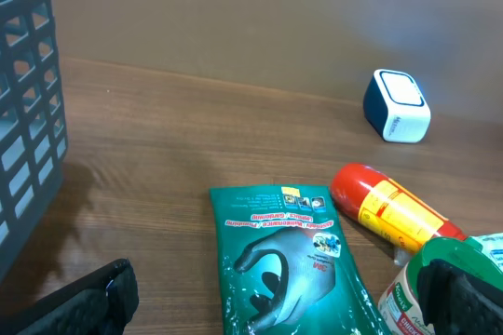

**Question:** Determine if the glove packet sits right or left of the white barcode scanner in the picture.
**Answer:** left

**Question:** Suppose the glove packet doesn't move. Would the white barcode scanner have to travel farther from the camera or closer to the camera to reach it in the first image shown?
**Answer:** closer

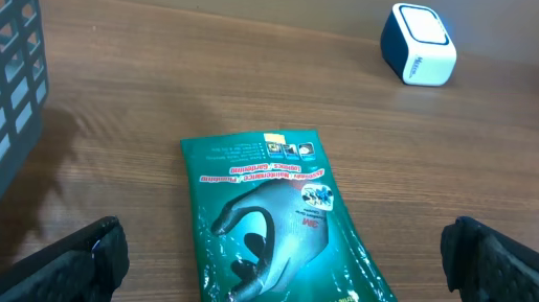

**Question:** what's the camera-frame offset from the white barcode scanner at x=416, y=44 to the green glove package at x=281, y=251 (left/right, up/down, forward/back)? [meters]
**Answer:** left: 0.195 meters / down: 0.205 meters / back: 0.261 meters

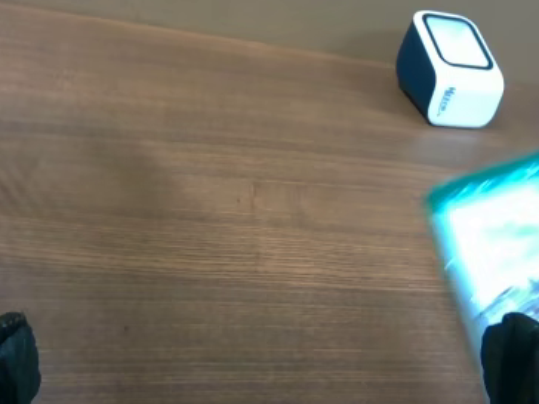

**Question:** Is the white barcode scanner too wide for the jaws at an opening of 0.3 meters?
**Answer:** no

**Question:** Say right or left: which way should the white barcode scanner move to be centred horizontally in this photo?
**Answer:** left

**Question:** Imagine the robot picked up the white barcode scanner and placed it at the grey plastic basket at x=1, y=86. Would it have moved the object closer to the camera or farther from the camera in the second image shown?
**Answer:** closer

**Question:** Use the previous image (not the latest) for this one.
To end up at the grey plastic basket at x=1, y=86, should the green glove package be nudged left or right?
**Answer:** left

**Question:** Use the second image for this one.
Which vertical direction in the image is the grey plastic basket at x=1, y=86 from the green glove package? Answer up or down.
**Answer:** up

